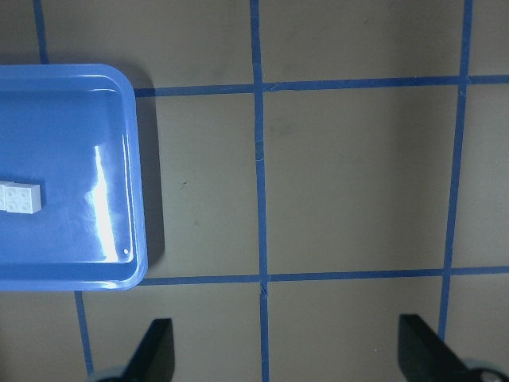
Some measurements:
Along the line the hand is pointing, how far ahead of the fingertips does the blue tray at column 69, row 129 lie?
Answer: 29.2cm
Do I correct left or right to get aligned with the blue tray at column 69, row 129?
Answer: left
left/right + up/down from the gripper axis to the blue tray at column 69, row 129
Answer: 23.5cm left, then 10.0cm up
